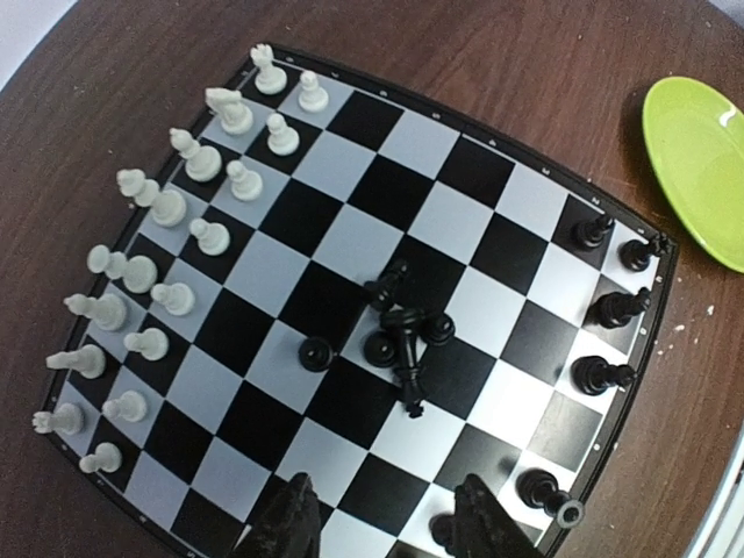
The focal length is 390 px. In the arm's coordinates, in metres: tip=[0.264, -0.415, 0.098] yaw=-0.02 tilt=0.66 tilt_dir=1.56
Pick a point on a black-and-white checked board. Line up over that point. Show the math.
Black-and-white checked board: pixel (391, 177)
Where the gripper would land: (388, 449)
Offset right in the picture: about 0.001 m
Offset up in the picture: about 0.127 m
Picture right, in the arm's axes = (cos(yaw), sin(yaw)) = (cos(-0.02), sin(-0.02)) = (1.000, -0.020)
Picture up, in the arm's axes = (-sin(yaw), cos(yaw)) = (0.020, 1.000)
Move = offset right * picture right + offset up * picture up = 0.001 * (1.000, -0.020) + 0.127 * (0.020, 1.000) = (0.004, 0.127) m
Target = tip + move = (0.264, -0.415) + (0.004, 0.127) = (0.268, -0.288) m
Distance to move = sqrt(0.004^2 + 0.127^2) = 0.127 m
Lined up before moving (within 0.02 m)? 0.127 >= 0.02, so no
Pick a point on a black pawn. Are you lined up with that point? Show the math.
Black pawn: pixel (593, 374)
Where the gripper would land: (388, 449)
Offset right in the picture: about 0.092 m
Offset up in the picture: about 0.030 m
Picture right, in the arm's axes = (cos(yaw), sin(yaw)) = (cos(-0.02), sin(-0.02)) = (1.000, -0.020)
Picture up, in the arm's axes = (-sin(yaw), cos(yaw)) = (0.020, 1.000)
Move = offset right * picture right + offset up * picture up = 0.092 * (1.000, -0.020) + 0.030 * (0.020, 1.000) = (0.093, 0.028) m
Target = tip + move = (0.264, -0.415) + (0.093, 0.028) = (0.357, -0.387) m
Distance to move = sqrt(0.093^2 + 0.028^2) = 0.097 m
Lined up (within 0.02 m)? 0.097 >= 0.02, so no
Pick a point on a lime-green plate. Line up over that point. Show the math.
Lime-green plate: pixel (693, 127)
Where the gripper would land: (388, 449)
Offset right in the picture: about 0.224 m
Offset up in the picture: about 0.196 m
Picture right, in the arm's axes = (cos(yaw), sin(yaw)) = (cos(-0.02), sin(-0.02)) = (1.000, -0.020)
Picture up, in the arm's axes = (-sin(yaw), cos(yaw)) = (0.020, 1.000)
Move = offset right * picture right + offset up * picture up = 0.224 * (1.000, -0.020) + 0.196 * (0.020, 1.000) = (0.228, 0.192) m
Target = tip + move = (0.264, -0.415) + (0.228, 0.192) = (0.492, -0.223) m
Distance to move = sqrt(0.228^2 + 0.192^2) = 0.298 m
Lined up before moving (within 0.02 m)? 0.298 >= 0.02, so no
